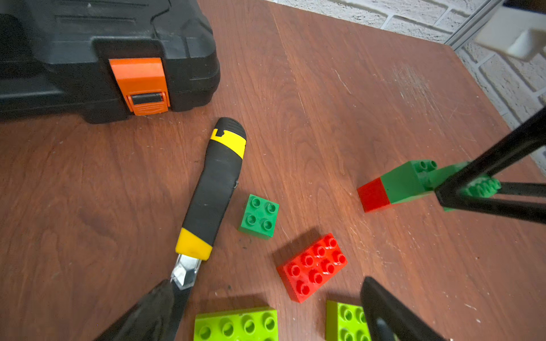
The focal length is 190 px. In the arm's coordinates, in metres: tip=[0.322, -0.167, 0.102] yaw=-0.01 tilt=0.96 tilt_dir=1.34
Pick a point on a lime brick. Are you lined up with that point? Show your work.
Lime brick: at (236, 324)
Going straight down, the gripper lands at: (240, 280)
Offset right in the picture ~ -0.005 m
Offset up in the picture ~ -0.027 m
Picture right, in the arm's axes = (cos(yaw), sin(yaw)) = (cos(-0.01), sin(-0.01)) = (1.000, -0.010)
Picture up, in the arm's axes = (-sin(yaw), cos(yaw)) = (0.010, 1.000)
Move = offset right * picture right + offset up * picture up = -0.005 * (1.000, -0.010) + (-0.027) * (0.010, 1.000) = (-0.005, -0.027) m
Goal = tip + move = (0.322, -0.167) + (-0.005, -0.027) = (0.317, -0.194) m
Length of the move = sqrt((-0.005)**2 + (-0.027)**2) = 0.027 m
Lined up (within 0.02 m)? 0.027 >= 0.02, so no
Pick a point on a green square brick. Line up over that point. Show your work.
Green square brick: at (259, 215)
Going straight down, the gripper lands at: (240, 280)
Offset right in the picture ~ 0.011 m
Offset up in the picture ~ 0.052 m
Picture right, in the arm's axes = (cos(yaw), sin(yaw)) = (cos(-0.01), sin(-0.01)) = (1.000, -0.010)
Picture up, in the arm's axes = (-sin(yaw), cos(yaw)) = (0.010, 1.000)
Move = offset right * picture right + offset up * picture up = 0.011 * (1.000, -0.010) + 0.052 * (0.010, 1.000) = (0.012, 0.052) m
Goal = tip + move = (0.322, -0.167) + (0.012, 0.052) = (0.334, -0.115) m
Length of the move = sqrt(0.012**2 + 0.052**2) = 0.053 m
Lined up before moving (within 0.02 m)? 0.053 >= 0.02, so no
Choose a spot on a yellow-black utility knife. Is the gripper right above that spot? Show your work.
Yellow-black utility knife: at (212, 189)
Going straight down, the gripper lands at: (240, 280)
Offset right in the picture ~ -0.034 m
Offset up in the picture ~ 0.072 m
Picture right, in the arm's axes = (cos(yaw), sin(yaw)) = (cos(-0.01), sin(-0.01)) = (1.000, -0.010)
Picture up, in the arm's axes = (-sin(yaw), cos(yaw)) = (0.010, 1.000)
Move = offset right * picture right + offset up * picture up = -0.034 * (1.000, -0.010) + 0.072 * (0.010, 1.000) = (-0.033, 0.072) m
Goal = tip + move = (0.322, -0.167) + (-0.033, 0.072) = (0.289, -0.095) m
Length of the move = sqrt((-0.033)**2 + 0.072**2) = 0.079 m
Lined up (within 0.02 m)? 0.079 >= 0.02, so no
